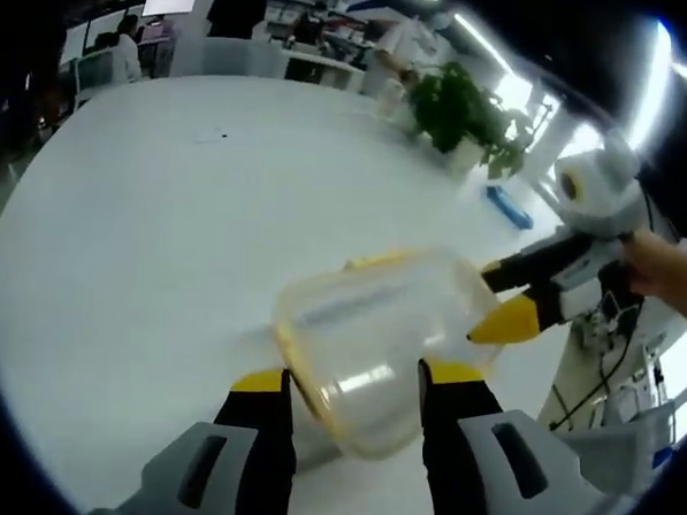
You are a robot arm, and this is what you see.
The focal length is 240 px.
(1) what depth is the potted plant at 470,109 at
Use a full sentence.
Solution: Seen from the camera, the potted plant at 470,109 lies at a depth of 0.447 m.
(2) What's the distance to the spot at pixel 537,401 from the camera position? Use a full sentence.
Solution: The z-distance from the camera to the spot at pixel 537,401 is 0.207 m.
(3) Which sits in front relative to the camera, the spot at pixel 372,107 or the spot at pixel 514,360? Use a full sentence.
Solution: Depth-wise, of the spot at pixel 372,107 and the spot at pixel 514,360, the nearer is the spot at pixel 514,360.
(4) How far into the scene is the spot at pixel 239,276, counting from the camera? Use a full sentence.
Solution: The distance from the camera to the spot at pixel 239,276 is 0.203 m.
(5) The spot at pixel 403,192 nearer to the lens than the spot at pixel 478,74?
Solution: yes
